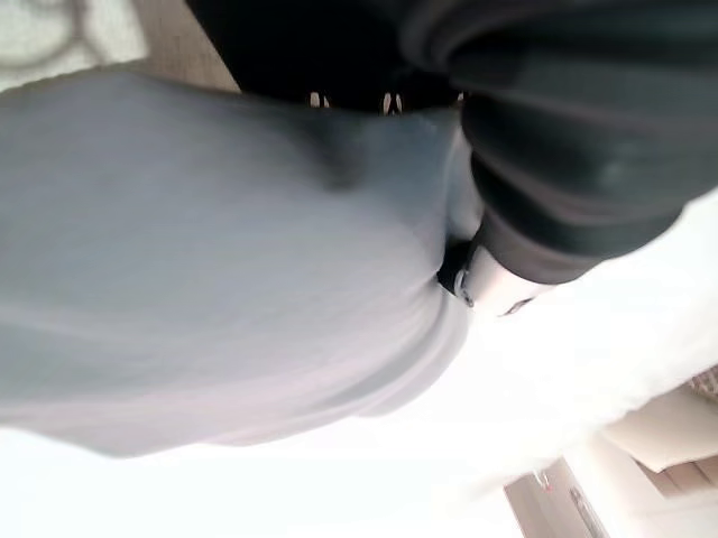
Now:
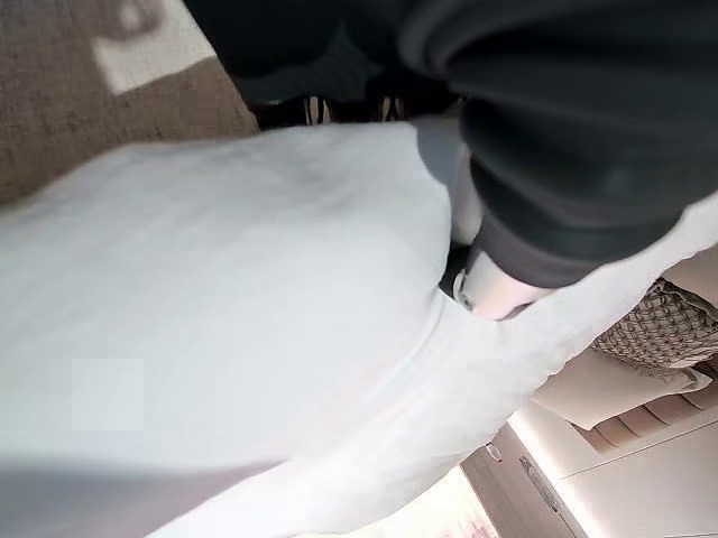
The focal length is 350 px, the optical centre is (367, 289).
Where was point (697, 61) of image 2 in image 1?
on the gripper
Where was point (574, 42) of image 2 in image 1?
on the gripper
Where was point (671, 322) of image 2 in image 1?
out of view
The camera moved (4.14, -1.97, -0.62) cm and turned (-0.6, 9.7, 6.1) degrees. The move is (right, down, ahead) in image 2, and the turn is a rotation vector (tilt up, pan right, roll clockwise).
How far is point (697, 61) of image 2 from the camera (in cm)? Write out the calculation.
In image 1: it moves with the camera, so can't triangulate
Estimated depth ≈ 9.5 cm
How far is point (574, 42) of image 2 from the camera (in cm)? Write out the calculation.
In image 1: it moves with the camera, so can't triangulate
Estimated depth ≈ 10.5 cm
